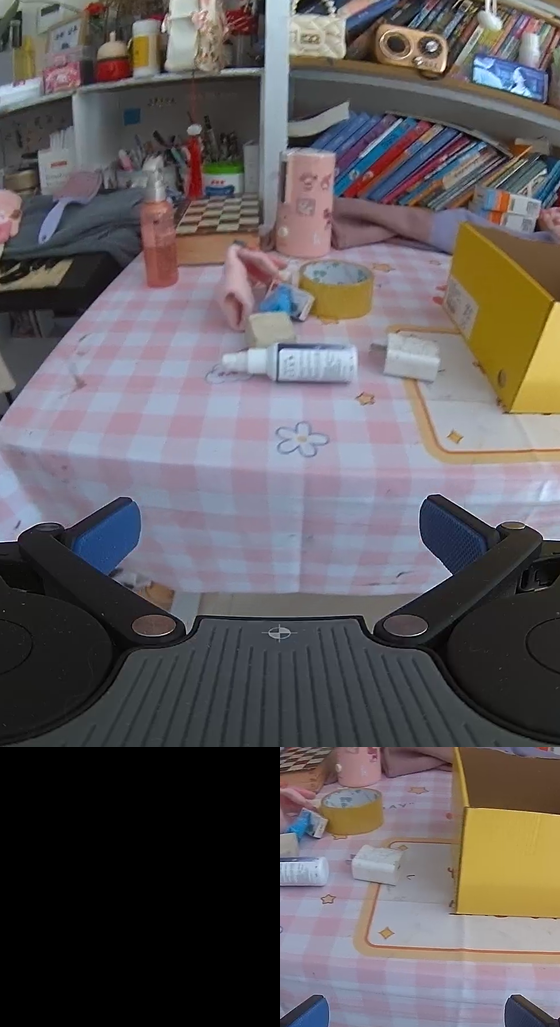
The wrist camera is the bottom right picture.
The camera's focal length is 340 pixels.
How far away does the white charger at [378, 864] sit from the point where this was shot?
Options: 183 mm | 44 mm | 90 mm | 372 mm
372 mm

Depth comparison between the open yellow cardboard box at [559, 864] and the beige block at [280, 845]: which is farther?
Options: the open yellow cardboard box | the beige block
the beige block

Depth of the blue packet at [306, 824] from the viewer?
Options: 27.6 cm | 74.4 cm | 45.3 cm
45.3 cm

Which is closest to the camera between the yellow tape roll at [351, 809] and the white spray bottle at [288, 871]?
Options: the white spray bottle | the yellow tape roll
the white spray bottle

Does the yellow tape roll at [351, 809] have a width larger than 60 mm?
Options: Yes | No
Yes

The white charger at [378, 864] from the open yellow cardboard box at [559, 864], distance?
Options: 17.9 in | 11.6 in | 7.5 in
7.5 in

